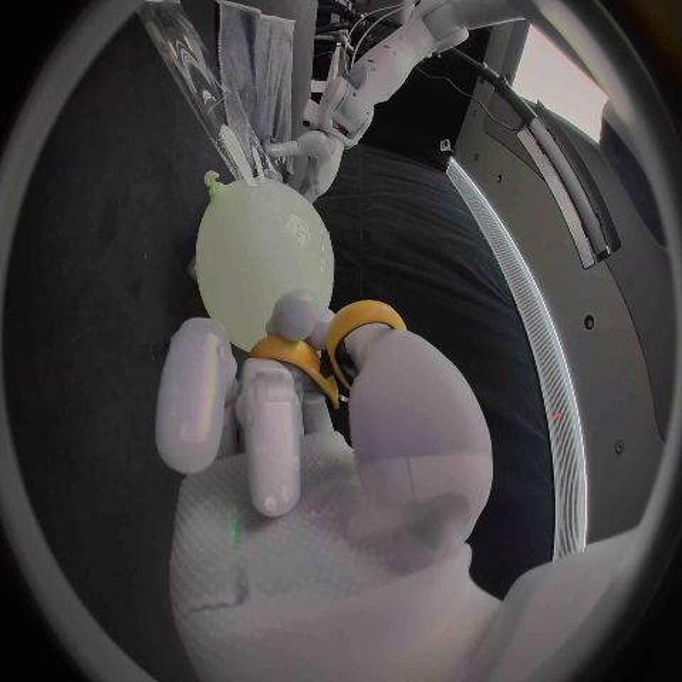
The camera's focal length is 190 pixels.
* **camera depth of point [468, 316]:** 40.2 in
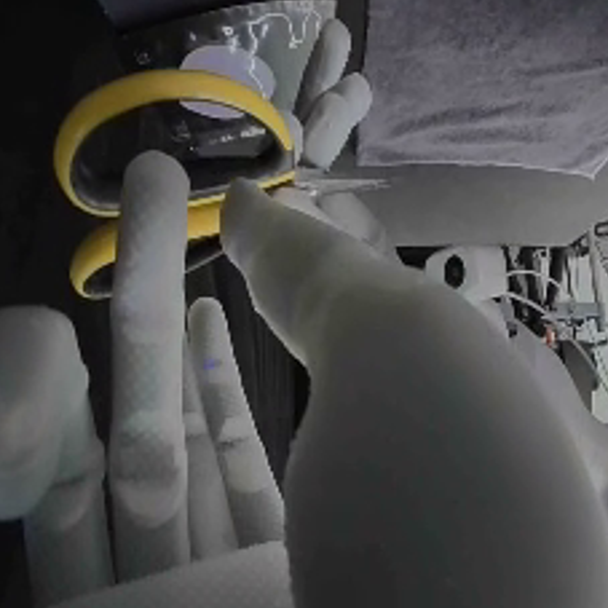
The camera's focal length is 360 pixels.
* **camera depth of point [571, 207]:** 16.5 in
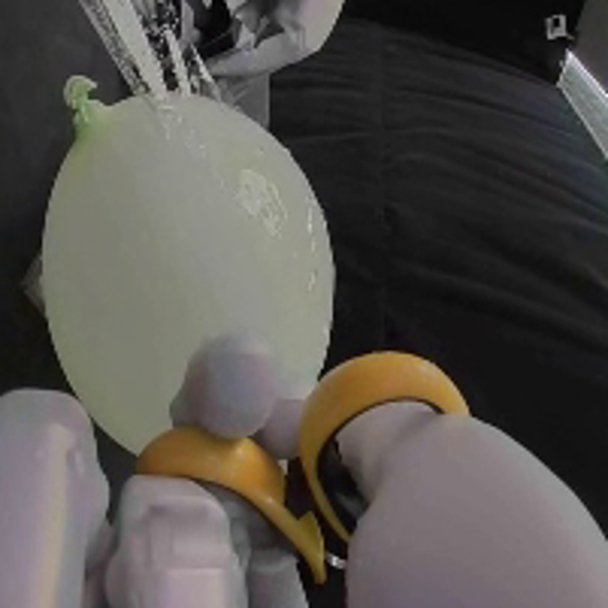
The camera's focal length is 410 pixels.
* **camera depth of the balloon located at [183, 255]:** 6.4 in
